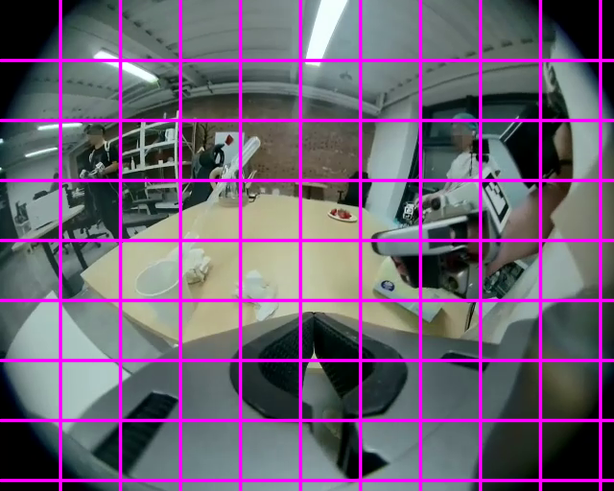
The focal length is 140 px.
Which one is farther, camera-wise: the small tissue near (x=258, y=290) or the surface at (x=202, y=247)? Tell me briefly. Probably the surface at (x=202, y=247).
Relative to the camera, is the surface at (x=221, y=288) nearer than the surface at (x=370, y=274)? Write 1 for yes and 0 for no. 1
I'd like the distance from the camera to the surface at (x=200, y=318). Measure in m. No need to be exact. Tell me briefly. Around 0.17 metres.
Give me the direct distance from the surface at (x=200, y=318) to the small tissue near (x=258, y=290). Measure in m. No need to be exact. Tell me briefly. Around 0.10 metres, point to point.
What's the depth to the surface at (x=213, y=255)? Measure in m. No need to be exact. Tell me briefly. Its depth is about 0.30 metres.
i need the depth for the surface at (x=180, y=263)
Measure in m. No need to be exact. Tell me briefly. Approximately 0.21 metres.
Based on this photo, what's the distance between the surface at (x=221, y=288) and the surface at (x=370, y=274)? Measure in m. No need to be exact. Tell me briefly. About 0.31 metres apart.
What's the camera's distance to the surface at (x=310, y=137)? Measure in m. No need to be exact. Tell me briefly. Approximately 2.60 metres.
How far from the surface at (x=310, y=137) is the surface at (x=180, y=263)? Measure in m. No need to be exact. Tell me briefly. Just about 3.26 metres.
